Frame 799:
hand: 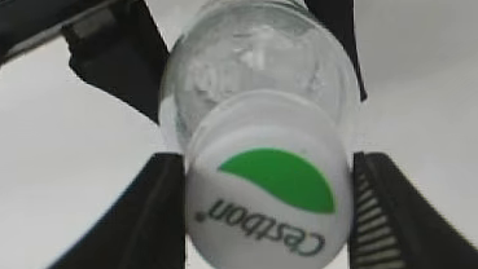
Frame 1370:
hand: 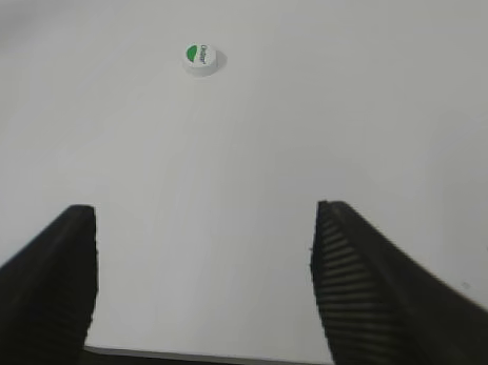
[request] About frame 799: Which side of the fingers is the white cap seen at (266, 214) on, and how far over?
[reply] 0.1cm to the left
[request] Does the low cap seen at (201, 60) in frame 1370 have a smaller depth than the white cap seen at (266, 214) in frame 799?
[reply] No
